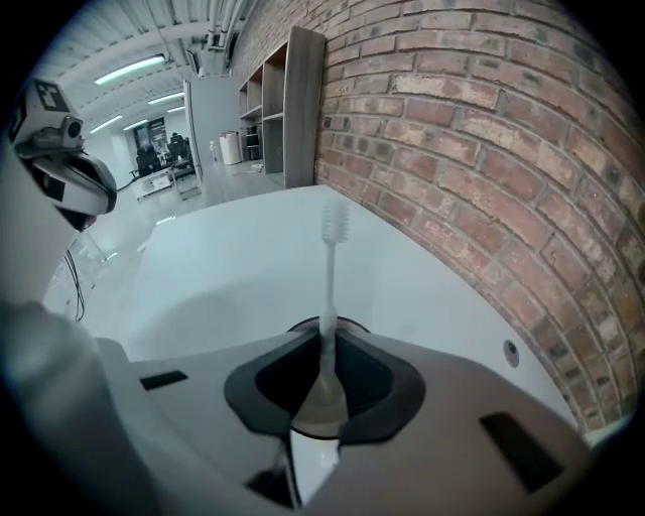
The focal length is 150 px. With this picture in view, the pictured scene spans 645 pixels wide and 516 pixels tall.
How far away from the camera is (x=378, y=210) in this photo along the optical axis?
413 millimetres

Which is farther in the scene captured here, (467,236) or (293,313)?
(467,236)

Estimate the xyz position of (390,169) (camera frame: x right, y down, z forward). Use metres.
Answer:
(0.158, -0.217, 0.333)

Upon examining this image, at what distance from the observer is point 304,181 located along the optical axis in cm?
59.2

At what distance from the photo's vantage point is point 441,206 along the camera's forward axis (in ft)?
0.876

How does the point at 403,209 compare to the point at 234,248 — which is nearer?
the point at 234,248

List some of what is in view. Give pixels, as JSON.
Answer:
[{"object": "white toothbrush", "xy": [332, 231]}]

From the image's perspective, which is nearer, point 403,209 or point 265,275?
point 265,275

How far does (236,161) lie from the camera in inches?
34.34

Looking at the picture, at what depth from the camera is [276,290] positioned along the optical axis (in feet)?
0.737

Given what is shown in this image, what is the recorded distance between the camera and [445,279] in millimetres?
269

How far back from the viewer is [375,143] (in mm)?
334

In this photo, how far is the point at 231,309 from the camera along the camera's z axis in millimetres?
192

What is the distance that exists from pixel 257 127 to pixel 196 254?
1.093 metres

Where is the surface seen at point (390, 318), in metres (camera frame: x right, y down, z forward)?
(0.093, 0.091, 0.206)

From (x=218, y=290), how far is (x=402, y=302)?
0.970 feet

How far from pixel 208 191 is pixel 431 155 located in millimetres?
774

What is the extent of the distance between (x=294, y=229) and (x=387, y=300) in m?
0.243
